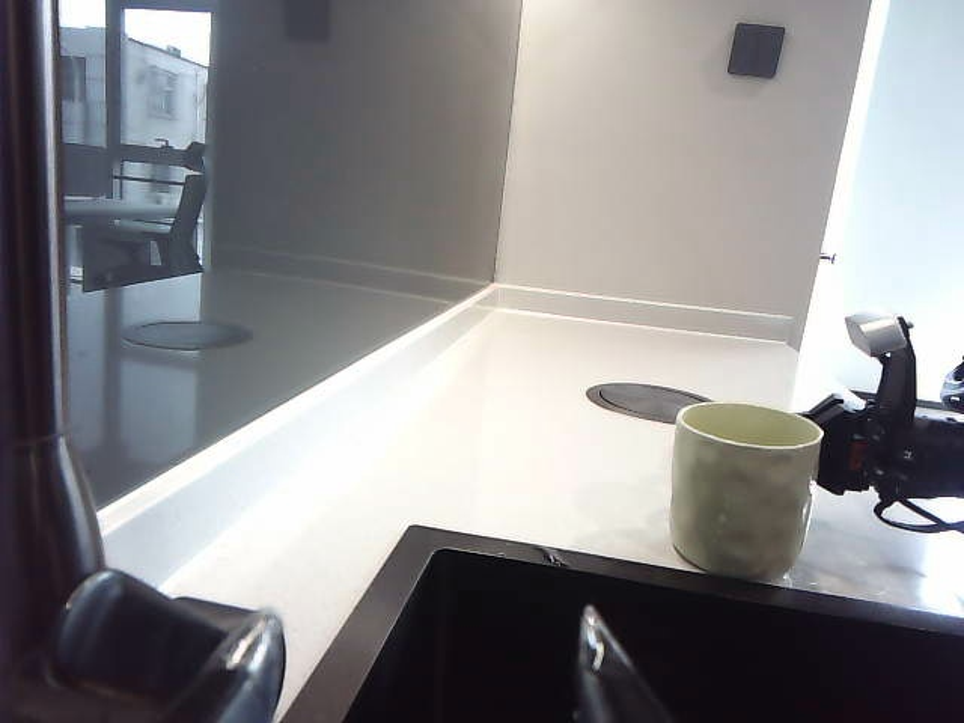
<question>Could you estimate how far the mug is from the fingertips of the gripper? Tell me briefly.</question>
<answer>Straight-line range from the fingertips to the mug: 363 mm.</answer>
